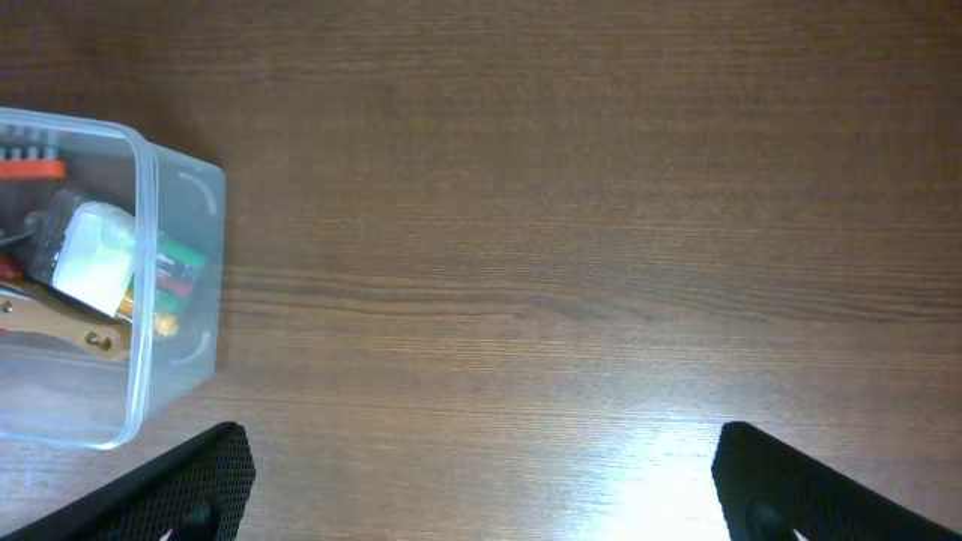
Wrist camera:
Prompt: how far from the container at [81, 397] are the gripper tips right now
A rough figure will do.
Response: It measures 429 millimeters.

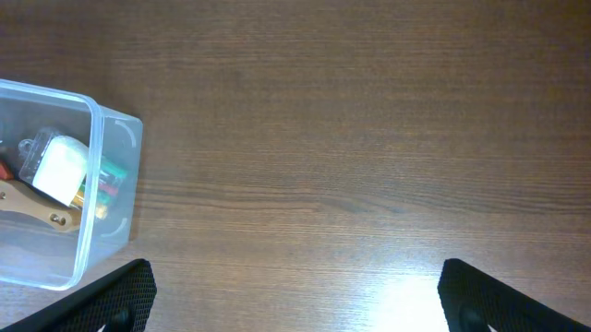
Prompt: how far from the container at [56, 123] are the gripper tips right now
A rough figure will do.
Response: It measures 417 millimeters.

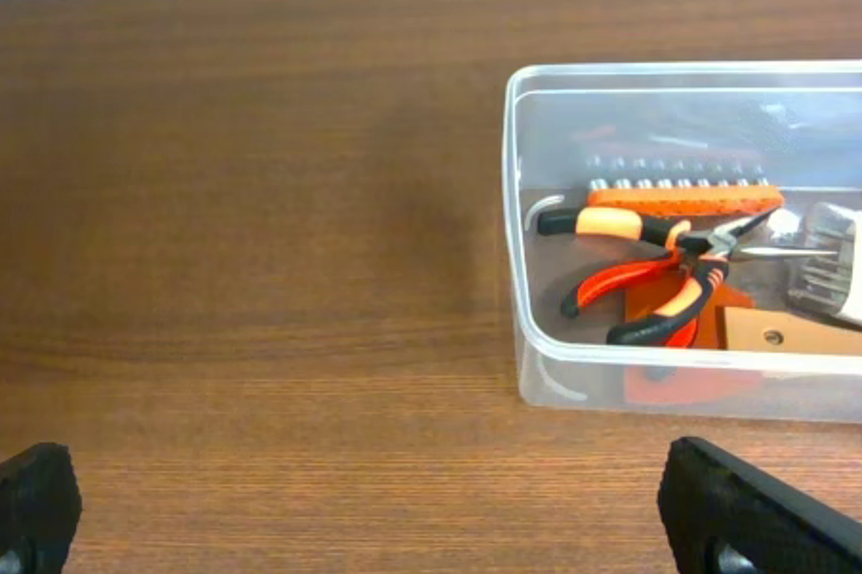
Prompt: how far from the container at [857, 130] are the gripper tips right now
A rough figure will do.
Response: It measures 421 millimeters.

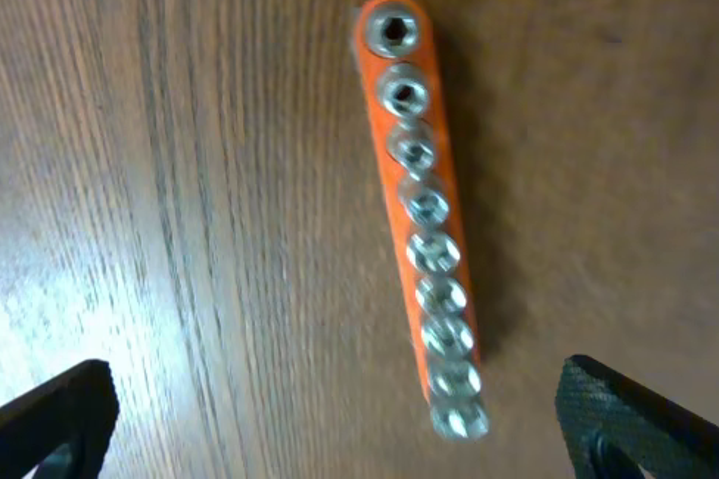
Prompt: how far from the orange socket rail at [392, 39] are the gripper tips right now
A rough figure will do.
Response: It measures 72 millimeters.

